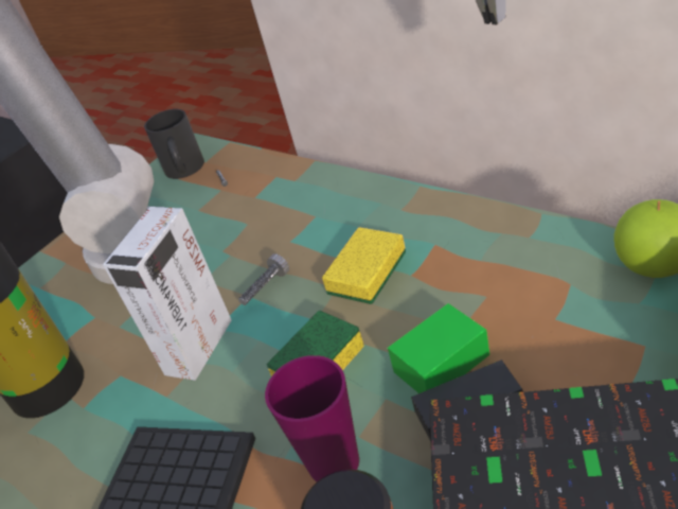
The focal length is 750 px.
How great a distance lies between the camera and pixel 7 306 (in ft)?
2.46

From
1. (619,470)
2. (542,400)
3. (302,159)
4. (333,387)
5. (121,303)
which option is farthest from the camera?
(302,159)

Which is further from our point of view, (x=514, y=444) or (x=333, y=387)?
(x=333, y=387)

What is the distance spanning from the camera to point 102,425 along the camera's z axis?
80.2 centimetres

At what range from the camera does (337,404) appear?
2.014 feet

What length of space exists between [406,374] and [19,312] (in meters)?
0.40

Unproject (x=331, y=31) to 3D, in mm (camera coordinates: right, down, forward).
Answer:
(-13, -371, 1251)

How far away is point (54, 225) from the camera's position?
1.88 metres

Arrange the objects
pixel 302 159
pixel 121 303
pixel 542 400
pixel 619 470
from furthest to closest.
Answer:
pixel 302 159, pixel 121 303, pixel 542 400, pixel 619 470

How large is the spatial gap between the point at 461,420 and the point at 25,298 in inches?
18.02

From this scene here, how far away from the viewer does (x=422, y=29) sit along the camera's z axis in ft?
3.74

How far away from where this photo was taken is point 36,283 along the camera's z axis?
3.362ft

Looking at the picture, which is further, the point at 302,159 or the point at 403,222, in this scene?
the point at 302,159

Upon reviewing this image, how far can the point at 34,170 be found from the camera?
1.80 meters

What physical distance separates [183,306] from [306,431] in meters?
0.24

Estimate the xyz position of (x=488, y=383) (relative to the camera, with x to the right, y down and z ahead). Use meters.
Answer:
(0.141, 0.121, 0.704)

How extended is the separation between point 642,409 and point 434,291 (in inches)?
11.55

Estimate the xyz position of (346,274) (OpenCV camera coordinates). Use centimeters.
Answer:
(0.9, 2.2, 85.8)

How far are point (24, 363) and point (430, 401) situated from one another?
42.9 centimetres

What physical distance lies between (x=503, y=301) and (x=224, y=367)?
31.4cm

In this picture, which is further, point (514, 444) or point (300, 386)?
point (300, 386)

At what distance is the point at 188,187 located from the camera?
1.13 m

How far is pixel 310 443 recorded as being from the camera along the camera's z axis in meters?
0.63
